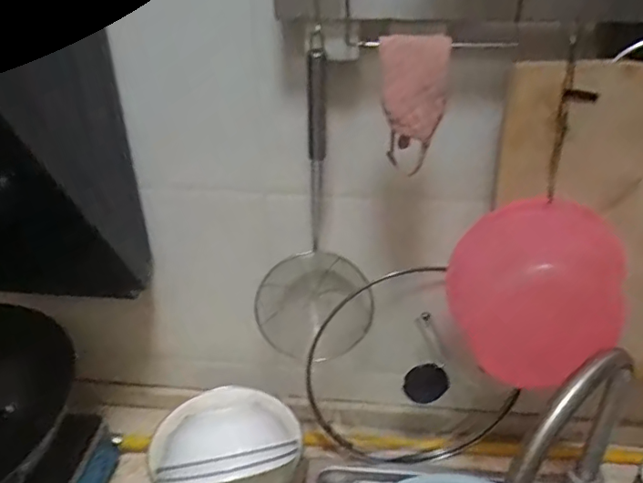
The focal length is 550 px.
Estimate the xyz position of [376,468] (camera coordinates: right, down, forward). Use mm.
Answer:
(81, 334, 813)

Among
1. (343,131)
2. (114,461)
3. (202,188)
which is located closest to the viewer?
(343,131)

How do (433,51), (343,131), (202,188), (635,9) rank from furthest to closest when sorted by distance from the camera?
(202,188) > (343,131) > (635,9) > (433,51)

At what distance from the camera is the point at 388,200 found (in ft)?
2.345

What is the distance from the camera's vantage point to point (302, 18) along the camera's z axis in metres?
0.562

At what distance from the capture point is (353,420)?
87.6cm

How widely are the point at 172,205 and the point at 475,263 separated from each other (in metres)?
0.402

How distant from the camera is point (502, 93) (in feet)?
1.830

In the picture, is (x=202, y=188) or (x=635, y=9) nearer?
(x=635, y=9)

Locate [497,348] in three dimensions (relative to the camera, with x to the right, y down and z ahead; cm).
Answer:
(21.3, 13.0, 67.0)

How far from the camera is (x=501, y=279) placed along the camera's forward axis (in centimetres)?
60.6

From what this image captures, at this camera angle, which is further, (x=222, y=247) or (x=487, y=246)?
(x=222, y=247)

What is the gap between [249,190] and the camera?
71.0 cm

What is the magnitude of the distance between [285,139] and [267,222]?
0.400 ft

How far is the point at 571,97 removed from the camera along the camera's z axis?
1.814 feet

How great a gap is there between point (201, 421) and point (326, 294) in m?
0.242

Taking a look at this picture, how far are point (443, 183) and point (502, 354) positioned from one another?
0.218 meters

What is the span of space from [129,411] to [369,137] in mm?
620

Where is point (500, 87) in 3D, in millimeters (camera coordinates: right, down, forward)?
(180, -154, 556)

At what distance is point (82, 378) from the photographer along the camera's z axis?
0.907 metres

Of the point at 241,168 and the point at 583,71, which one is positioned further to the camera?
the point at 241,168

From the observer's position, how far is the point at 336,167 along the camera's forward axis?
0.702 meters

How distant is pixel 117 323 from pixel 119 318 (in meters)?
0.011
